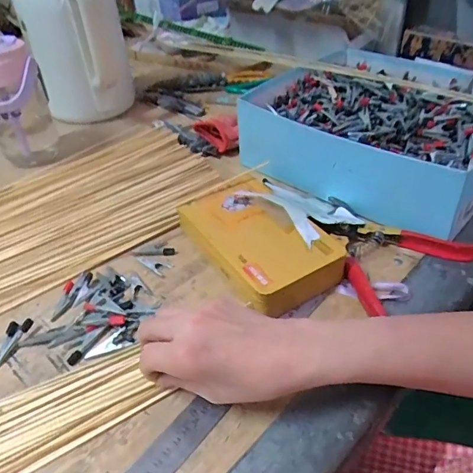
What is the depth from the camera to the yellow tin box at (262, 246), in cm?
47.6
